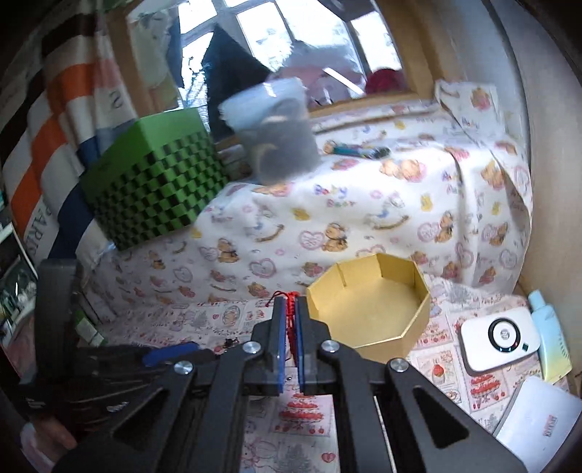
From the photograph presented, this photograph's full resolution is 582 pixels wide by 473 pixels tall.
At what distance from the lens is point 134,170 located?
0.19 metres

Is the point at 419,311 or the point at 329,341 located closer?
the point at 329,341

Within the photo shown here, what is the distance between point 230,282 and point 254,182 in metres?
0.14

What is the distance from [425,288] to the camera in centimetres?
17.1

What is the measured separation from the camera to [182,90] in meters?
0.55

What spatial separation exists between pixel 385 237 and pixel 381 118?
168mm

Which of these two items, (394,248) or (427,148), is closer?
(427,148)

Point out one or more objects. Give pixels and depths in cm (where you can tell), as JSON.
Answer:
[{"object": "plastic tub", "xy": [276, 127], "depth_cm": 19.6}, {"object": "red cord bracelet", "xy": [290, 302]}, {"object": "green checkered box", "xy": [152, 185], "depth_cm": 20.2}, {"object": "white case", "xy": [538, 422]}, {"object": "yellow octagonal box", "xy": [370, 309], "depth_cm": 22.3}]

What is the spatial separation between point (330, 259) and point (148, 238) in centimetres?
23.4

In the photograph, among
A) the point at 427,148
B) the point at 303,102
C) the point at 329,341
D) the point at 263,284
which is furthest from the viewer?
the point at 263,284

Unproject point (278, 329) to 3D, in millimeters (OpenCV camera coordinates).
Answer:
(-5, 36, 90)

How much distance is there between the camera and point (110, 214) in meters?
0.23

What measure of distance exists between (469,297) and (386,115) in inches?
10.04

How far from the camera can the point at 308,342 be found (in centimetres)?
8.3

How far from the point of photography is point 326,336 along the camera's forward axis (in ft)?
0.29

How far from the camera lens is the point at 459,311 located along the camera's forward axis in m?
0.18

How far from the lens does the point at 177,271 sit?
0.31 meters

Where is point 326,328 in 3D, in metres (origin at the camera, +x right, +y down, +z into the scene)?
(0.016, 0.037, 0.094)
